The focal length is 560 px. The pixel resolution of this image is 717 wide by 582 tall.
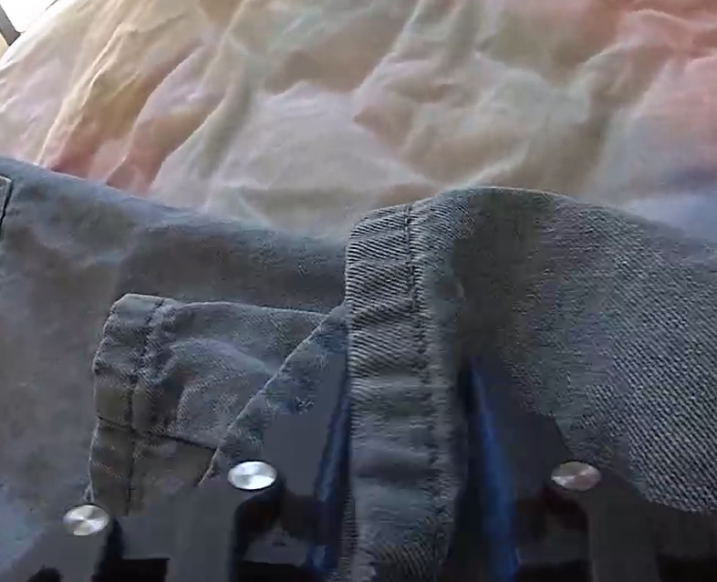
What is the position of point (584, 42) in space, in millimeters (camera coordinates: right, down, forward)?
(99, -108, 214)

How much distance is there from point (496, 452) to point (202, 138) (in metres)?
0.225

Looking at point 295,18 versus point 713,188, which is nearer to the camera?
point 713,188

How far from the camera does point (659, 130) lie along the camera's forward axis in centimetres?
18.2

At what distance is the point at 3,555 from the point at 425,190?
21.7 cm

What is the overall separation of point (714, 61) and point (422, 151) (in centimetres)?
13.3

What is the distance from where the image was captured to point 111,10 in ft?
1.234

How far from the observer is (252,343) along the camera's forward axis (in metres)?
0.163

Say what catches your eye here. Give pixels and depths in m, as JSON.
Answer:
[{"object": "quilt", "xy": [578, 50], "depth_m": 0.213}]

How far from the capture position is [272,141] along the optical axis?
0.245 m

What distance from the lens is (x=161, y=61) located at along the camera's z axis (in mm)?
306

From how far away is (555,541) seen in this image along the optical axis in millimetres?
70

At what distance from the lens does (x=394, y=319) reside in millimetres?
118

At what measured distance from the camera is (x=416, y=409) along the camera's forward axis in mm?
109

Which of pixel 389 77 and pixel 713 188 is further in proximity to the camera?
pixel 389 77

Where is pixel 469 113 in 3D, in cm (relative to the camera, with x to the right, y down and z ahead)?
(4.5, -7.2, 21.8)

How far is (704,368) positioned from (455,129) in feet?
0.489

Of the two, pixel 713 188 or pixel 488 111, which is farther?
pixel 488 111
